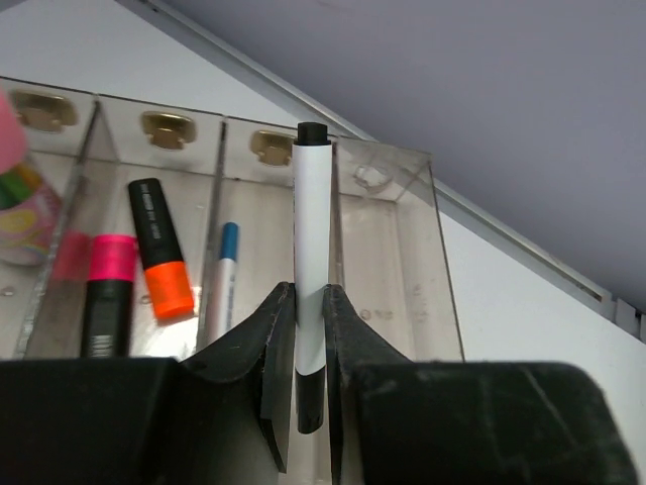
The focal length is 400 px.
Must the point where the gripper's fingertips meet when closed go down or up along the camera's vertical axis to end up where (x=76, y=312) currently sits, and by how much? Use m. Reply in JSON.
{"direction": "down", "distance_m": 0.023}

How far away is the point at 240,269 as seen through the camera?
0.949 feet

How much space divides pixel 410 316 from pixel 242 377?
263 millimetres

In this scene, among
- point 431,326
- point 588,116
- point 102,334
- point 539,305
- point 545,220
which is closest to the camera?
point 102,334

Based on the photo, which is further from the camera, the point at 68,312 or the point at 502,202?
the point at 502,202

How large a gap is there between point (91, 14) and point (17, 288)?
0.888ft

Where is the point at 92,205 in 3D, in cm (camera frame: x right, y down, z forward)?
(-15.7, -2.9, 26.4)

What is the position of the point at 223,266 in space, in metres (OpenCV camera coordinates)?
(-0.073, 0.013, 0.280)

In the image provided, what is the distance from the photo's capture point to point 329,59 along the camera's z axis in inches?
15.06

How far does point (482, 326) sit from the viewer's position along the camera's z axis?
0.329m

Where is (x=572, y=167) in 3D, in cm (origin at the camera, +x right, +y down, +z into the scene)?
(21.6, -7.1, 34.3)

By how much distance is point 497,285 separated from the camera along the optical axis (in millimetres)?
353

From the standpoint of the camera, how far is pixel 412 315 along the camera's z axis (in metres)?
0.308

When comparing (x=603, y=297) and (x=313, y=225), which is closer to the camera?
(x=313, y=225)

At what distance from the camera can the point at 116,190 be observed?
29.0cm

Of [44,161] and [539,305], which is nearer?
[44,161]

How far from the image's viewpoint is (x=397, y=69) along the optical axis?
0.357 meters

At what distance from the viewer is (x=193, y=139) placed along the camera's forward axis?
0.286 meters

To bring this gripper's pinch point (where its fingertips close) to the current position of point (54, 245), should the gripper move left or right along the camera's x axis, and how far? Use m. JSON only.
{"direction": "left", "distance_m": 0.138}

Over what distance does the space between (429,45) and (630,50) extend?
140 millimetres

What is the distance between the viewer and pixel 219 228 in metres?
0.298

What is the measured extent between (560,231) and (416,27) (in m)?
0.242

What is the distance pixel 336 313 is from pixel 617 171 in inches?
13.21

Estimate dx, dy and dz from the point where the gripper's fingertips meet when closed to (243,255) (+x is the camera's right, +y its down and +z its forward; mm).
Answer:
(-55, -11, 145)

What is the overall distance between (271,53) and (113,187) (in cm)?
22.3

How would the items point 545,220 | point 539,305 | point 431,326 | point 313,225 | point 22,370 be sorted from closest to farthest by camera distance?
1. point 22,370
2. point 313,225
3. point 431,326
4. point 539,305
5. point 545,220

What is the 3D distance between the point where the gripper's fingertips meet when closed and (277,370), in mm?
64
